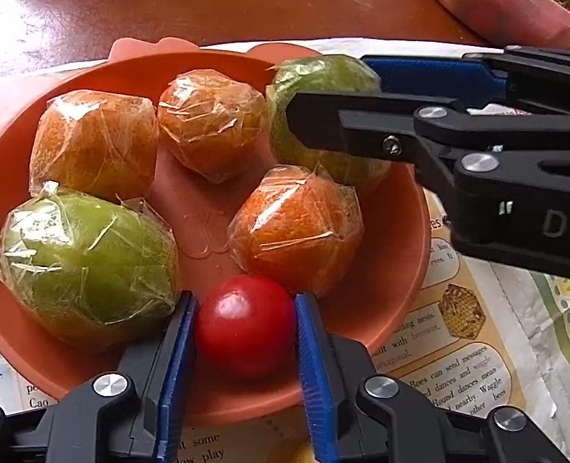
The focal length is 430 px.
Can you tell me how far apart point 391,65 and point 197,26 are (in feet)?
0.387

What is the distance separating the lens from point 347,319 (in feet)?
0.452

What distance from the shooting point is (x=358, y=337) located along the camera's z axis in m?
0.127

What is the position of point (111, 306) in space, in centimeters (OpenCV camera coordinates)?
(-4.1, 1.8, 9.6)

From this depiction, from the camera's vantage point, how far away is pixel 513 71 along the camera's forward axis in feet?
0.432

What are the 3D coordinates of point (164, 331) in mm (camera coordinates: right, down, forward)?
(-31, 26, 106)

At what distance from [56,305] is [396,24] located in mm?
280

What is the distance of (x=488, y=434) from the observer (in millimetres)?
69

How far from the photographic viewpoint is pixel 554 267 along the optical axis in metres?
0.071

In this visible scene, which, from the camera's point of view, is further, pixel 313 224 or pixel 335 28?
pixel 335 28

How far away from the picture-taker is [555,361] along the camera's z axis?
0.173 metres

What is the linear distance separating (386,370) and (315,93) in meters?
0.098

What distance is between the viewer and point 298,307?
0.117 meters

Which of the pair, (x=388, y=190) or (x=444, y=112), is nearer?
(x=444, y=112)

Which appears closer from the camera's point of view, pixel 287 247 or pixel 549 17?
pixel 287 247

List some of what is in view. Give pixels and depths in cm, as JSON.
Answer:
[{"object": "wrapped green fruit", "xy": [88, 264], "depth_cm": 9.3}, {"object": "red tomato", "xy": [243, 325], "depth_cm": 10.9}, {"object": "orange plate", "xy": [391, 289], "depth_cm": 13.8}]

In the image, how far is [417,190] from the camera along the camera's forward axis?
155 millimetres

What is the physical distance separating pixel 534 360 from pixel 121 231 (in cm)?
17.9
